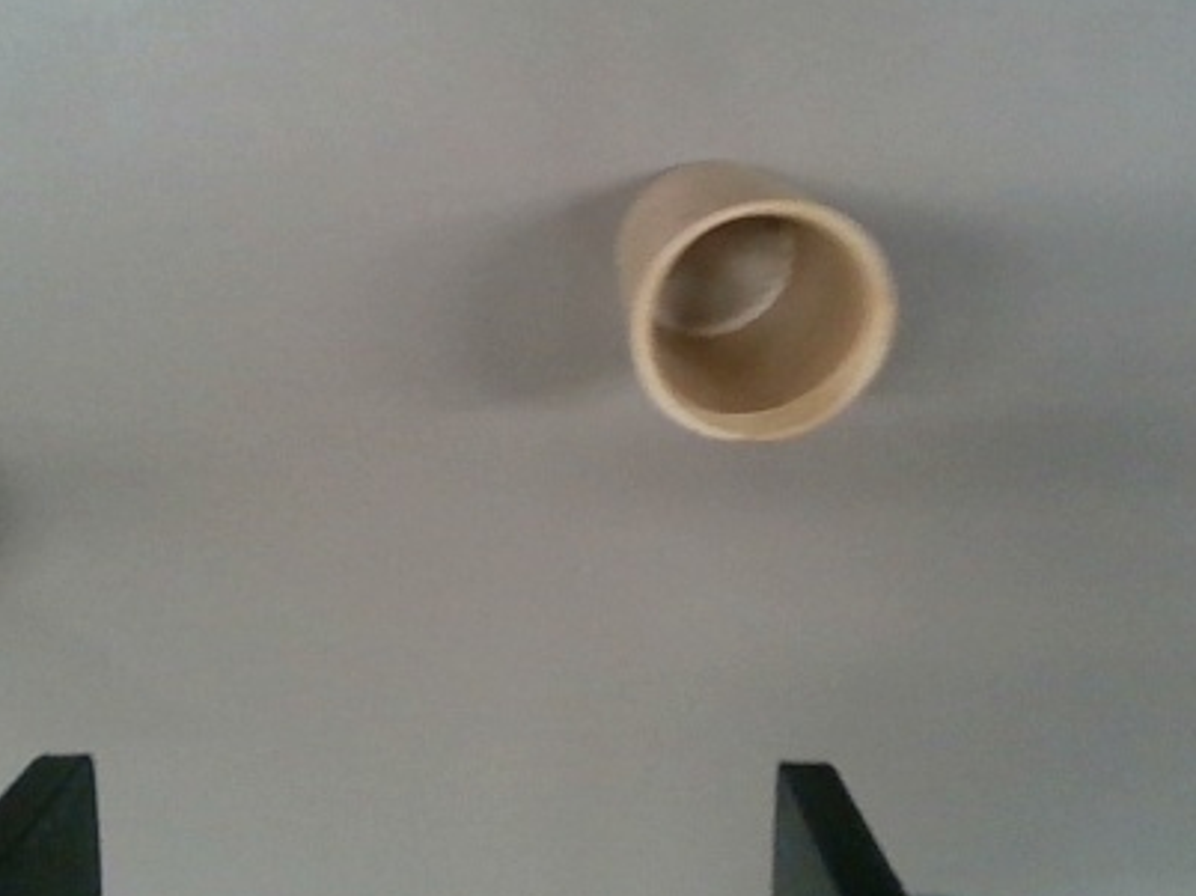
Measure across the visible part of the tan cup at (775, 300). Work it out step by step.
True span ≈ 9.4 cm
Opposite edges: (623, 300), (894, 300)
Span in the image = 894 - 623 = 271 px
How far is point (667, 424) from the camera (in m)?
0.51
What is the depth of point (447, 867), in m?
0.58
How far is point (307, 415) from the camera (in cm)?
51.4
